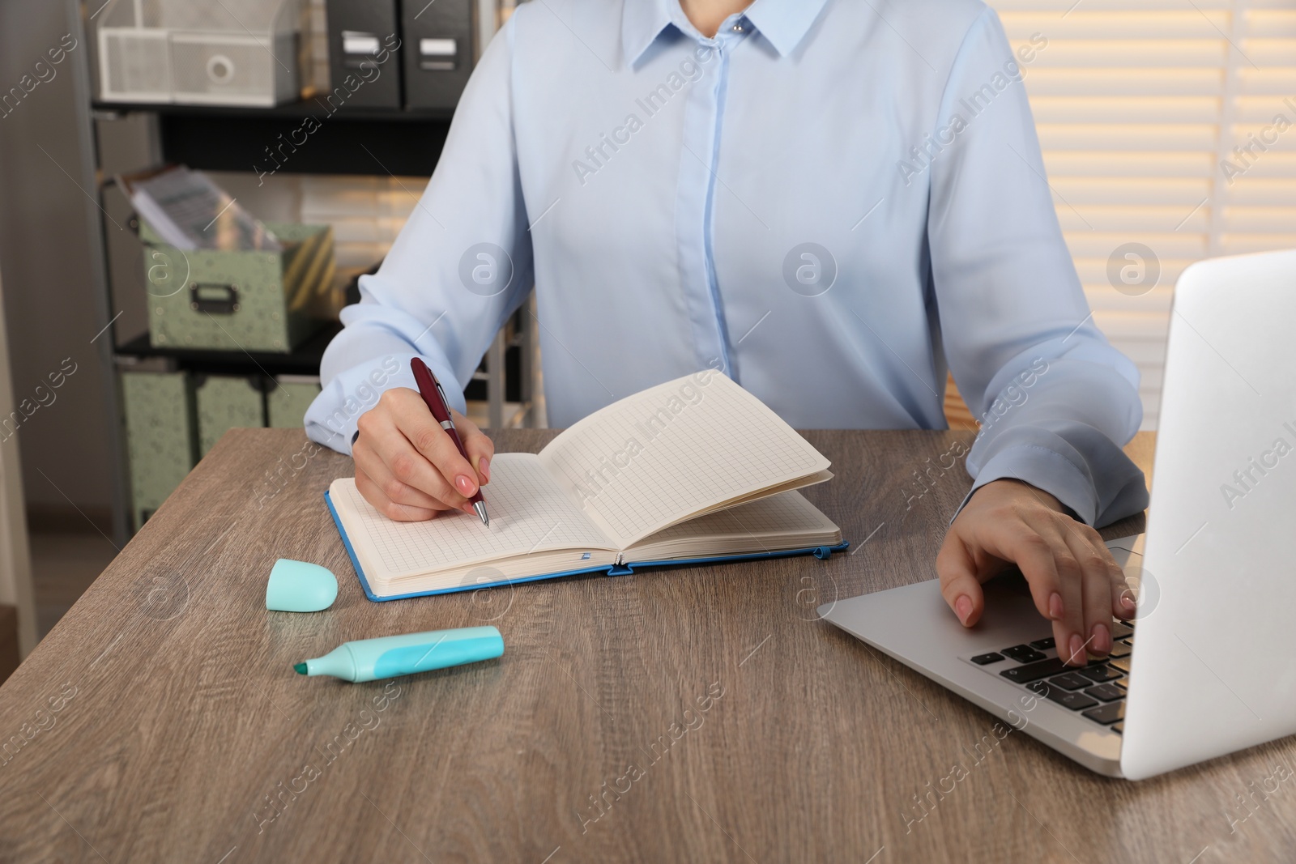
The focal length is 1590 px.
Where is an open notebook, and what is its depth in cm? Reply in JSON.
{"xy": [613, 499], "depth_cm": 95.1}
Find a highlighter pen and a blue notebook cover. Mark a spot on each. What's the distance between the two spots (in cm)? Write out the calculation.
Highlighter pen: pixel (407, 653), depth ≈ 78.7 cm
Blue notebook cover: pixel (604, 570), depth ≈ 90.4 cm
Difference across the image ≈ 9.9 cm
Depth difference = 90.4 − 78.7 = 11.7 cm
Total distance = √(difference across the image² + depth difference²) = √(9.9² + 11.7²) = 15.3 cm
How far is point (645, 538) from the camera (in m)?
0.904
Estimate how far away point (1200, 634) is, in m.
0.678
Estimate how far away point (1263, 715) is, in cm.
71.7
